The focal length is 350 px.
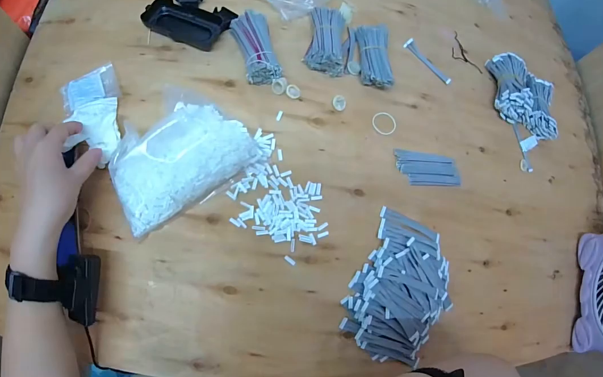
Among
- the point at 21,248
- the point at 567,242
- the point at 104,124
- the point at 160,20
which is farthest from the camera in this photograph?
the point at 567,242

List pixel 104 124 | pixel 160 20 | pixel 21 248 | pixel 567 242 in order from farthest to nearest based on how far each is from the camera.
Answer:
1. pixel 567 242
2. pixel 160 20
3. pixel 104 124
4. pixel 21 248

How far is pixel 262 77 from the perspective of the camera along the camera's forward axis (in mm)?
403

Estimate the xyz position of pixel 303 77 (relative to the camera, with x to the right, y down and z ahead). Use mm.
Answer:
(6, -144, 440)

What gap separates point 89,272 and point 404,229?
0.35m

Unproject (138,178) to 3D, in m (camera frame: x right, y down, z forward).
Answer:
(-0.165, -0.011, 0.329)

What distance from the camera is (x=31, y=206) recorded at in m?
0.23

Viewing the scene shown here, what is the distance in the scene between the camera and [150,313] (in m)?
0.34

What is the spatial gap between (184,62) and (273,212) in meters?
0.22

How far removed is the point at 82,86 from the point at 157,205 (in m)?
0.19

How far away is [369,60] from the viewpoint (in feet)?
1.41

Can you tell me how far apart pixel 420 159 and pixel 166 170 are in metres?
0.31

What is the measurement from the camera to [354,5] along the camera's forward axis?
492mm

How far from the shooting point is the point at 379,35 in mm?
441

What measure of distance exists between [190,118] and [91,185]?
0.467 ft

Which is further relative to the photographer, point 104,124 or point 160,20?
point 160,20

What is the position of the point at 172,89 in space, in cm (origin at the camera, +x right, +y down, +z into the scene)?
(-15.5, -12.2, 39.5)

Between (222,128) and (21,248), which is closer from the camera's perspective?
(21,248)

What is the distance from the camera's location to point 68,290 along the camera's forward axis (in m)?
0.26

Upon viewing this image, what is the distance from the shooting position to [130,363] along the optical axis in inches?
12.73

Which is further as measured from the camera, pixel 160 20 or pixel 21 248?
pixel 160 20

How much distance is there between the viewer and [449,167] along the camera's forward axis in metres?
0.45

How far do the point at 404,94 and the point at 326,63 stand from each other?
0.411 ft
